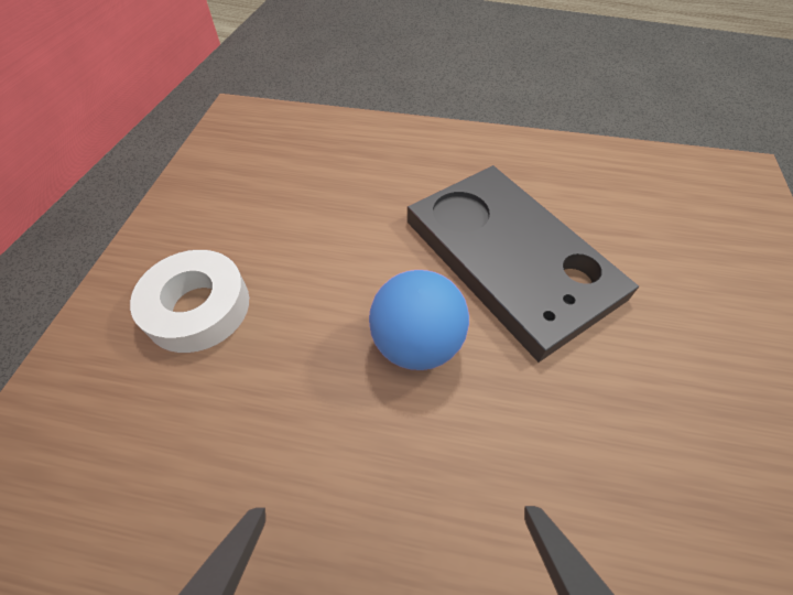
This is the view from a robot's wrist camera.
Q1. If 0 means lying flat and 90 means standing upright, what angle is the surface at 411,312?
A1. 25 deg.

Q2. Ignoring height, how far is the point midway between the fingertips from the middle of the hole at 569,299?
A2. 0.172 metres.

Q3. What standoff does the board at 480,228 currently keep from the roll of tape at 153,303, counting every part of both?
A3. 0.125 metres.

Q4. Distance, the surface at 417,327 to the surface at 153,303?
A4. 0.167 metres.

